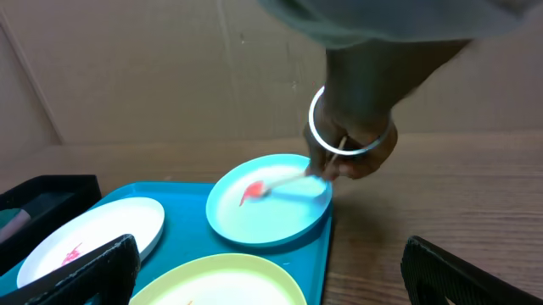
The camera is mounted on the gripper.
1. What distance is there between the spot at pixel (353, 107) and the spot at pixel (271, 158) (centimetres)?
26.8 centimetres.
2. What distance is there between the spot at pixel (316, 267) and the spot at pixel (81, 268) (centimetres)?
27.2 centimetres.
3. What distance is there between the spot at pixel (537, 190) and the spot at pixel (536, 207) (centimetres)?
4.2 centimetres.
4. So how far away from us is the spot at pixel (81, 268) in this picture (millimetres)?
69 millimetres.
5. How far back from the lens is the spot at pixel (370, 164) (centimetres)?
27.6 centimetres.
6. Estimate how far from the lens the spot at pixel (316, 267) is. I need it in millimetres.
302 millimetres.
